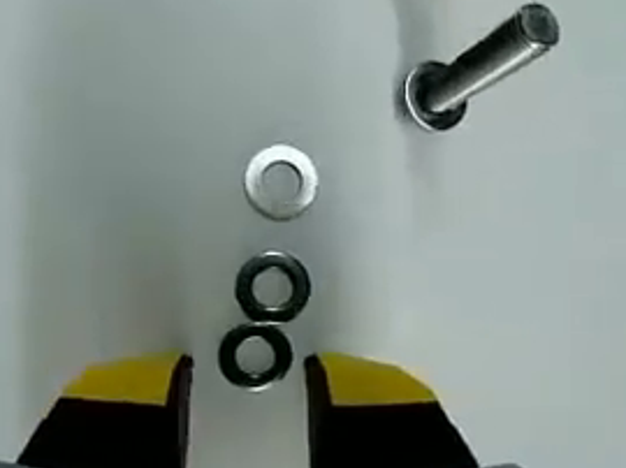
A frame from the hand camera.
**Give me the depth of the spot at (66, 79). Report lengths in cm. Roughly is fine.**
12 centimetres

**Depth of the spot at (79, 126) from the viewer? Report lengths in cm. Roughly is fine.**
12 centimetres

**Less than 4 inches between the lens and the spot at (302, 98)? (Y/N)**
N

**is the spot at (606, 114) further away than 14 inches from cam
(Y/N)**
N

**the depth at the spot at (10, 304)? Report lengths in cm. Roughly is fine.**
12 centimetres

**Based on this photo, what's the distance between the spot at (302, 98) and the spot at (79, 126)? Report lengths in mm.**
62 millimetres

